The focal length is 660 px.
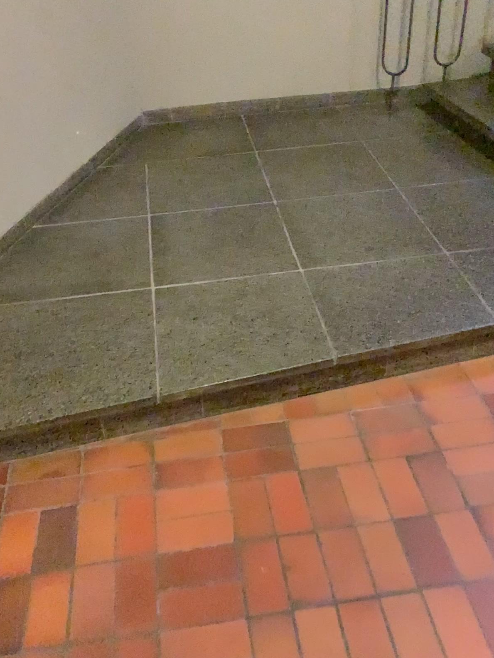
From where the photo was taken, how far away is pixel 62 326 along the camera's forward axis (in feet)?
7.29

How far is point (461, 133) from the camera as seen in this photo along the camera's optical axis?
3.35m

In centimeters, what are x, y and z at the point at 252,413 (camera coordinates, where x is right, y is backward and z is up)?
(2, -205, -26)

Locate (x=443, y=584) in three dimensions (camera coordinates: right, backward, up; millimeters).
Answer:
(464, -1549, -605)

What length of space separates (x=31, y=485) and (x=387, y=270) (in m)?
1.40

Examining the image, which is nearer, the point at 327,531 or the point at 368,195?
the point at 327,531

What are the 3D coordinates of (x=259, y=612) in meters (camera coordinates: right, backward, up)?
(0.03, -1.52, -0.66)

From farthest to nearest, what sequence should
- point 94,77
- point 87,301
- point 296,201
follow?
point 94,77
point 296,201
point 87,301

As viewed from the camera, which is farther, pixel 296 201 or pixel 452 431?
pixel 296 201

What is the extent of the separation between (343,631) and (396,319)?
1.01 meters

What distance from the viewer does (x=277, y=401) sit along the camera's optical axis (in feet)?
6.80

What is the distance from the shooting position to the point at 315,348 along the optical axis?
80.6 inches

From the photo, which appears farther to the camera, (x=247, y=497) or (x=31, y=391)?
(x=31, y=391)

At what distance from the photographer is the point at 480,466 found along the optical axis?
6.00 feet

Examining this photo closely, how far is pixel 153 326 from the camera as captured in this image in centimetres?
219

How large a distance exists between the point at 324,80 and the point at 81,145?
1.47 meters

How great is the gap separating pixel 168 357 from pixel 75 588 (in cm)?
73

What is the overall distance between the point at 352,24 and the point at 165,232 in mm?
1790

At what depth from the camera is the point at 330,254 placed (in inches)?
98.9

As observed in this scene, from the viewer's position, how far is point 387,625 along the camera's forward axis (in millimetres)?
1475

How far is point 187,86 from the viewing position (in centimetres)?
368

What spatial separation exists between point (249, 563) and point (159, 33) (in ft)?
9.39

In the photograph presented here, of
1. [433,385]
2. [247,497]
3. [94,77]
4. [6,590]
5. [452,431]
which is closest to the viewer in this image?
[6,590]
